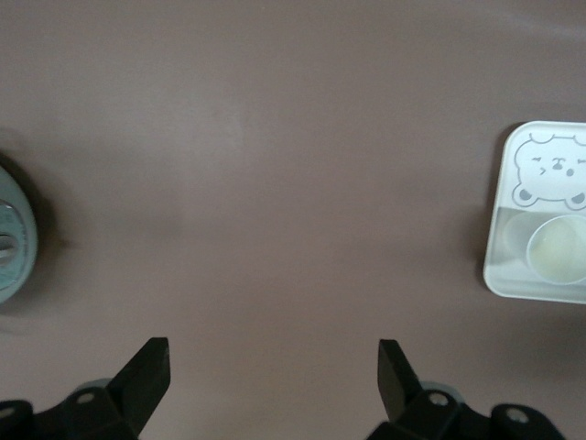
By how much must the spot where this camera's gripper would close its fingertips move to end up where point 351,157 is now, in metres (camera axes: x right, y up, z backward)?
(0.082, 0.149, -0.295)

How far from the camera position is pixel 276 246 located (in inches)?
19.41

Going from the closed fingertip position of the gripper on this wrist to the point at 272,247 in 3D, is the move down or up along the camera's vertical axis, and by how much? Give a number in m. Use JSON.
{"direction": "up", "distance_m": 0.029}

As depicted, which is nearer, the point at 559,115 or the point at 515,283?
the point at 559,115

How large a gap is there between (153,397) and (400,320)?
1.366ft

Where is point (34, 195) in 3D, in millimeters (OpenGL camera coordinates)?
(-387, 42, -521)

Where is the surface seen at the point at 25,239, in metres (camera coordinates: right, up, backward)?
(-0.370, -0.021, -0.480)

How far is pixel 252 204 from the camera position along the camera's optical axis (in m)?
0.49

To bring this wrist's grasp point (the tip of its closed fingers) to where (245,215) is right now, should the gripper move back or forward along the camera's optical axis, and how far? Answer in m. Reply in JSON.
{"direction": "forward", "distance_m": 0.326}

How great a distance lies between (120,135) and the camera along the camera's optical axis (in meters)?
0.49

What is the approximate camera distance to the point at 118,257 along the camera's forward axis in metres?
0.52

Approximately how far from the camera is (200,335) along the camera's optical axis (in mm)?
533

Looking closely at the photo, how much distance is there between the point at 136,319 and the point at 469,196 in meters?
0.51

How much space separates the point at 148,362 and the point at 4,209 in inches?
18.30

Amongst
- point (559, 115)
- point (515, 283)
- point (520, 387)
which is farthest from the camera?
point (520, 387)

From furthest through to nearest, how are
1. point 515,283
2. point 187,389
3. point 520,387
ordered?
point 187,389 → point 520,387 → point 515,283

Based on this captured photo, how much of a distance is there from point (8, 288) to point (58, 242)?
85 mm

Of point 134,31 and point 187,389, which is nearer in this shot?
point 134,31

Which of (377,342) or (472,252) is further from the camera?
(377,342)

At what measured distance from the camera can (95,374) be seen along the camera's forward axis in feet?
1.86

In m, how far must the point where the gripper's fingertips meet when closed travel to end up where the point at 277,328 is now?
0.36

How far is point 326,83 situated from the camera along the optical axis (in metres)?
0.45

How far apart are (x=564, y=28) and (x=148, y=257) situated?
1.974ft

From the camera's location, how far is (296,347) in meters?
0.52

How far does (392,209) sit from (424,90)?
0.499 feet

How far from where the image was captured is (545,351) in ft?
1.57

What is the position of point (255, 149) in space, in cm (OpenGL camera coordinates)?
(-5.4, 9.8, -47.2)
